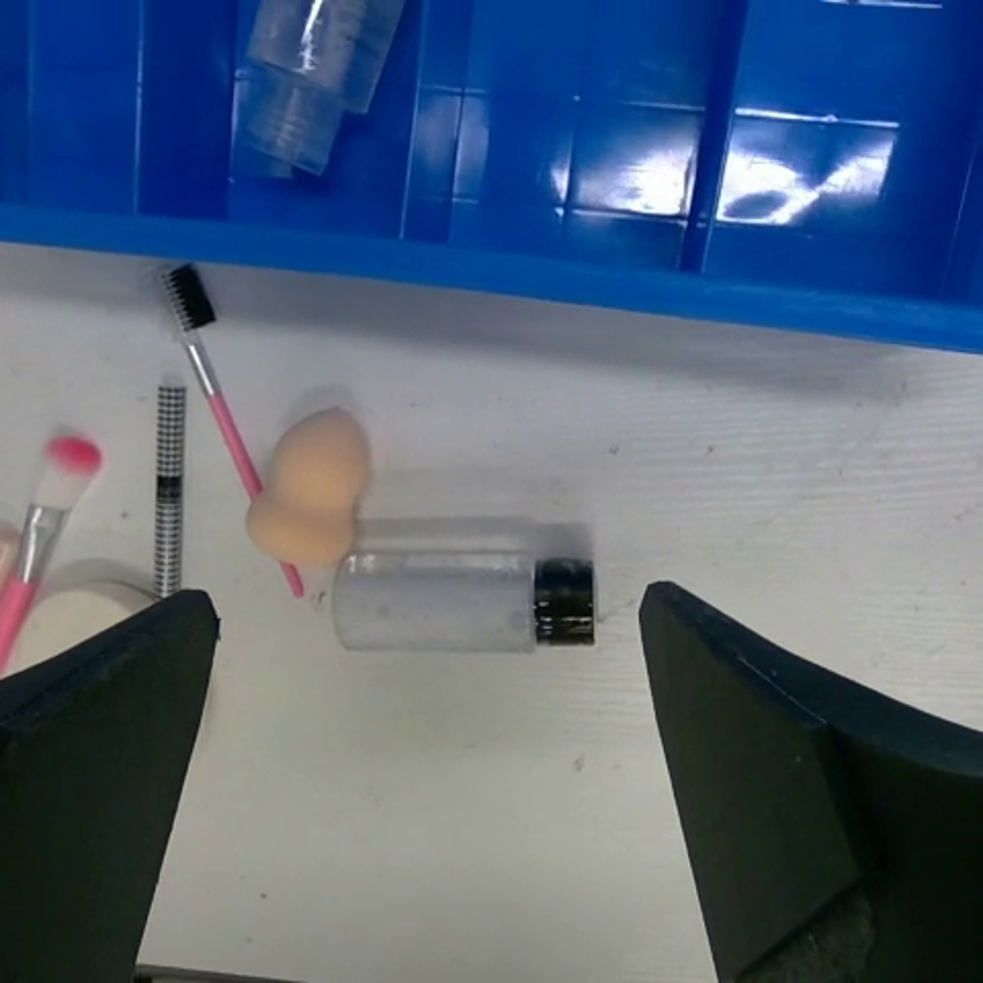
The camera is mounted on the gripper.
Straight-line range from the fingertips to the blue tray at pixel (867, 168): 8.1 inches.
Relative to the jaws, the side-to-side position of the thin pink stick at pixel (226, 420) is 3.2 inches to the left.
The estimated depth of the thin pink stick at pixel (226, 420) from the camera is 12.1 inches.
